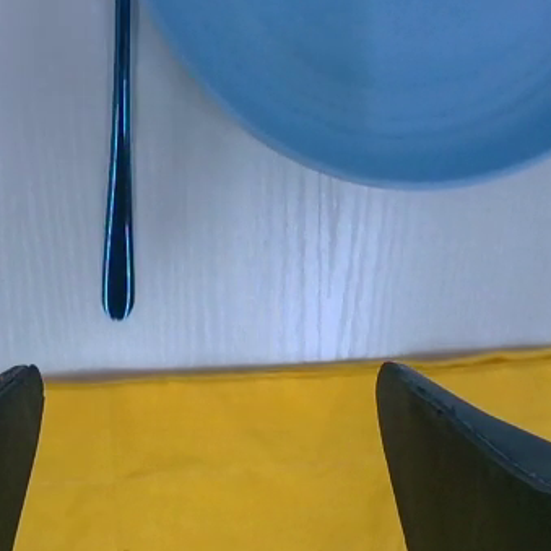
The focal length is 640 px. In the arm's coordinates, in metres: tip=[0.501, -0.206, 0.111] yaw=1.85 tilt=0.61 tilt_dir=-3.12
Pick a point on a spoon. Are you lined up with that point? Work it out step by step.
Spoon: pixel (117, 265)
Going straight down, the gripper lands at: (168, 288)
Offset right in the picture ≈ -0.017 m
Offset up in the picture ≈ 0.009 m
Picture right, in the arm's axes = (cos(yaw), sin(yaw)) = (cos(1.85), sin(1.85)) = (-0.276, 0.961)
Picture up, in the arm's axes = (-sin(yaw), cos(yaw)) = (-0.961, -0.276)
Move = offset right × picture right + offset up × picture up = -0.017 × (-0.276, 0.961) + 0.009 × (-0.961, -0.276) = (-0.004, -0.019) m
Target = tip + move = (0.501, -0.206) + (-0.004, -0.019) = (0.497, -0.225) m
Length of the move = √((-0.004)² + (-0.019)²) = 0.019 m
Lined up (within 0.02 m)? 0.019 < 0.02, so yes
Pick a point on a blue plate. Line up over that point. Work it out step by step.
Blue plate: pixel (392, 46)
Going straight down, the gripper lands at: (168, 288)
Offset right in the picture ≈ 0.076 m
Offset up in the picture ≈ 0.082 m
Picture right, in the arm's axes = (cos(yaw), sin(yaw)) = (cos(1.85), sin(1.85)) = (-0.276, 0.961)
Picture up, in the arm's axes = (-sin(yaw), cos(yaw)) = (-0.961, -0.276)
Move = offset right × picture right + offset up × picture up = 0.076 × (-0.276, 0.961) + 0.082 × (-0.961, -0.276) = (-0.100, 0.050) m
Target = tip + move = (0.501, -0.206) + (-0.100, 0.050) = (0.401, -0.156) m
Length of the move = √((-0.100)² + 0.050²) = 0.112 m
Lined up before moving (within 0.02 m)? 0.112 ≥ 0.02, so no
